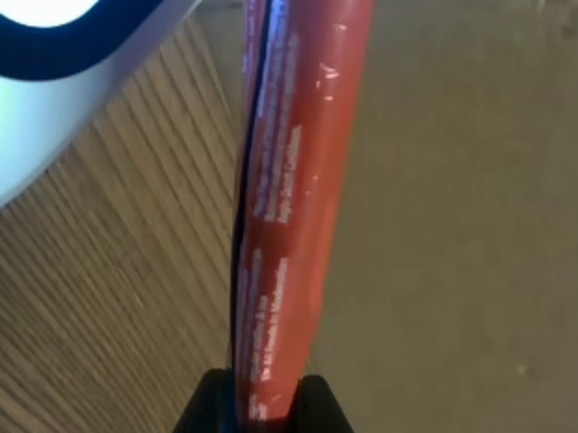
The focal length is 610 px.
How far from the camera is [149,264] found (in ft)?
0.62

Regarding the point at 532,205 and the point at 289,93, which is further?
the point at 532,205

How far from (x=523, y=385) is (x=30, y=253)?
0.784ft

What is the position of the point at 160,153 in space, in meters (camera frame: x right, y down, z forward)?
(-0.040, -0.020, 0.188)

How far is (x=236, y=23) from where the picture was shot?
8.34 inches

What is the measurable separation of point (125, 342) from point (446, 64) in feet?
0.44

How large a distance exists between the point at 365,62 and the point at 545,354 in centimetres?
15.8

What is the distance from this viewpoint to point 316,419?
7.7 centimetres

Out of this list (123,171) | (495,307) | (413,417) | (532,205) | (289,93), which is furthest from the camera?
(413,417)

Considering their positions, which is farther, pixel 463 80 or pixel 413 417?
pixel 413 417

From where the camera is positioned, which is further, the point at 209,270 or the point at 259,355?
the point at 209,270

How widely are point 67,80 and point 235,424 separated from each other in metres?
0.05

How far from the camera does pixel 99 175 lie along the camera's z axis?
16.5 centimetres

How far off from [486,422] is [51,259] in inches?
10.19

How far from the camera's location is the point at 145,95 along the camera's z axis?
0.586 feet

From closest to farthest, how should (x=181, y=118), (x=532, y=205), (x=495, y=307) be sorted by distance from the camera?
(x=181, y=118), (x=532, y=205), (x=495, y=307)

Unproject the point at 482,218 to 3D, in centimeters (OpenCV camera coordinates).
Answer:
(7.4, 0.0, 23.4)

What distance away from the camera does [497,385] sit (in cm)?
30.2

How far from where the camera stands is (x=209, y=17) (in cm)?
20.4

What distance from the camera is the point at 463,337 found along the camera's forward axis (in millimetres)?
287

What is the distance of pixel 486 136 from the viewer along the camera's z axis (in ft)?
0.68

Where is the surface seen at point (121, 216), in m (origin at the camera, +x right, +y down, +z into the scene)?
(-0.049, 0.000, 0.175)

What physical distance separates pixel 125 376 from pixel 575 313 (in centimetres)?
17.8
